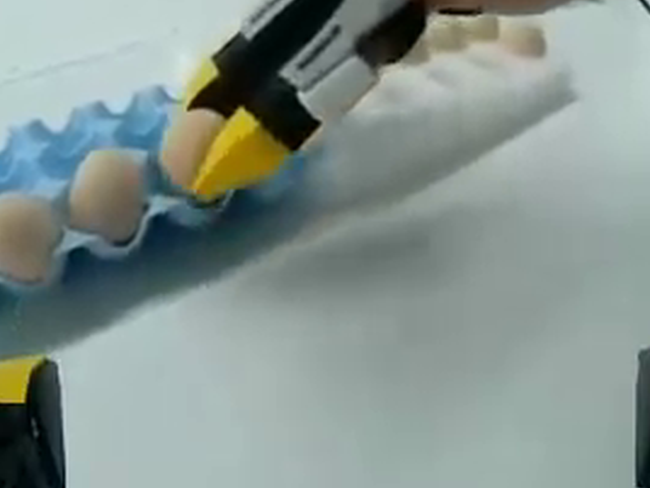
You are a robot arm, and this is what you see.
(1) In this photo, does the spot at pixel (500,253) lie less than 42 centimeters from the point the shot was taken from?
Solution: Yep.
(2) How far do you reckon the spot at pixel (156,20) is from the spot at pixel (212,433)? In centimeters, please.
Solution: About 54.6 centimeters.
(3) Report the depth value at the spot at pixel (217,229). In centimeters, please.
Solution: About 28.4 centimeters.
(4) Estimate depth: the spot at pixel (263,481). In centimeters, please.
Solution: About 17.6 centimeters.
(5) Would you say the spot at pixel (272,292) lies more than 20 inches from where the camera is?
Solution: Nope.
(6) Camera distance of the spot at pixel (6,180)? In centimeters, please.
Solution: About 25.8 centimeters.
